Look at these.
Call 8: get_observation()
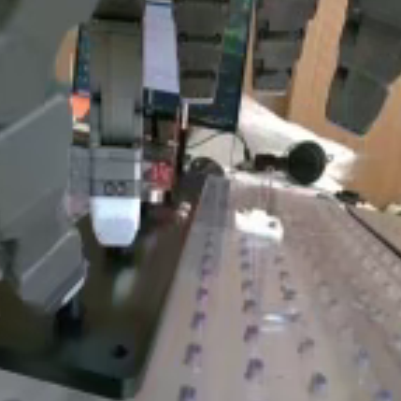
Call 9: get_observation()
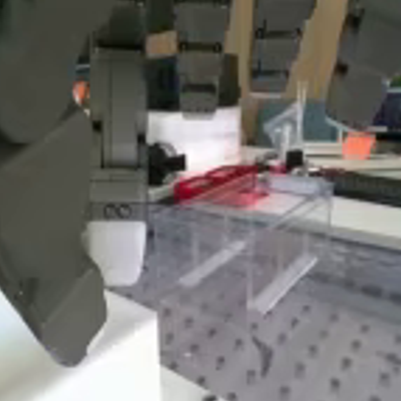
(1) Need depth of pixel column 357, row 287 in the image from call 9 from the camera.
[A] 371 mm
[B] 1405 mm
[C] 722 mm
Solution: A
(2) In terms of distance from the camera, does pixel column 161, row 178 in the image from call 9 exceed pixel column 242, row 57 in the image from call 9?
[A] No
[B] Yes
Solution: A
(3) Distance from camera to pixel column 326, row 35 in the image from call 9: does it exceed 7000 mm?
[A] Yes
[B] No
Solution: B
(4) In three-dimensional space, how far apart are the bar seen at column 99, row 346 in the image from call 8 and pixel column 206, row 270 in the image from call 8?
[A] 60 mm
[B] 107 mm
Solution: B
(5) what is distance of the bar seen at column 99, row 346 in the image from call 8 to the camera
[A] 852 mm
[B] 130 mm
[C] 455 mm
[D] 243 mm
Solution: B
